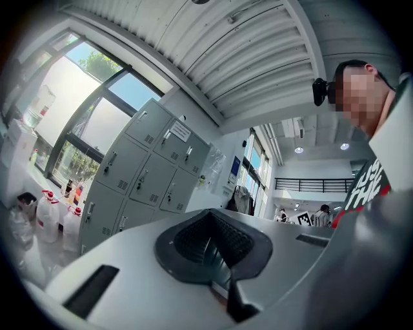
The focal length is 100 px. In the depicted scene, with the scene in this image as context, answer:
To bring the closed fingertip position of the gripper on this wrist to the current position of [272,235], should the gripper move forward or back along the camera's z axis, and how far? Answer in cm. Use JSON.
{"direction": "back", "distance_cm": 5.7}

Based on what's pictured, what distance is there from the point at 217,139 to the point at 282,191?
597.4cm

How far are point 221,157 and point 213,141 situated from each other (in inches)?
22.78

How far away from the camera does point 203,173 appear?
4.027 ft

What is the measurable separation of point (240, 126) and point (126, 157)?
1847mm

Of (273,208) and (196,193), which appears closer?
(196,193)

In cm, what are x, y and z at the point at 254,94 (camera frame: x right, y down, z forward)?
(77.9, -116.5, 132.5)

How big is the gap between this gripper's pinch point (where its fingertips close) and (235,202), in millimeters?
2496

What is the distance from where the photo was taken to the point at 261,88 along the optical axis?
117.9 cm

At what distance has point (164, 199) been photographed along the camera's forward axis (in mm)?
865

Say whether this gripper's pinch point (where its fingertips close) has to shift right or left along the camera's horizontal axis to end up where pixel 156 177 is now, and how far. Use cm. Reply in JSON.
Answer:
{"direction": "left", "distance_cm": 47.8}

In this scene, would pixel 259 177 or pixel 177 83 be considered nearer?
pixel 177 83

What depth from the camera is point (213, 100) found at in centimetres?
174.3

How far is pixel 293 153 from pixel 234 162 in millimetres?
5877

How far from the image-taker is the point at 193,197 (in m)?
1.06

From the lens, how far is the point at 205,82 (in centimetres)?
144.1

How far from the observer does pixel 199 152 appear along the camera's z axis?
1169mm

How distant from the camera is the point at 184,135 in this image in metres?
1.03

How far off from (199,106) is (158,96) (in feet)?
2.71

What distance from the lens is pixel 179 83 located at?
1.37 metres

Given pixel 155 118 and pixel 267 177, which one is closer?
pixel 155 118

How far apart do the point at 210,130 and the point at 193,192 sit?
4.362 feet

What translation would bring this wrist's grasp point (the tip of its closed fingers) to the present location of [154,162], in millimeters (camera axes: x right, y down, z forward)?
(-493, -59, 710)

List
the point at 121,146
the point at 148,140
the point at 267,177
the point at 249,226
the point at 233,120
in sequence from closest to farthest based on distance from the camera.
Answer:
the point at 249,226
the point at 121,146
the point at 148,140
the point at 233,120
the point at 267,177

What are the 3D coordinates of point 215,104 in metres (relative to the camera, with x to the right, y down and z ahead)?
(0.152, -1.214, 1.824)

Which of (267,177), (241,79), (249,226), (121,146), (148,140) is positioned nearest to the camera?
(249,226)

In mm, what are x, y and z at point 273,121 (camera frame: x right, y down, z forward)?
(1101, -711, 1361)
